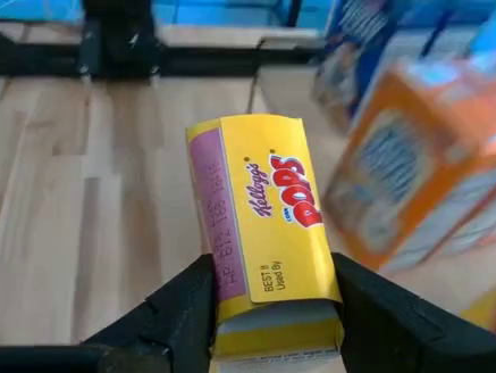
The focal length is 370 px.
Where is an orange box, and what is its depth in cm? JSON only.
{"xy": [439, 148], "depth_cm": 17.6}
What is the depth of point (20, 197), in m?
0.434
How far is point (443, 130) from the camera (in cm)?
17.2
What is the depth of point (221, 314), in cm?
8.7
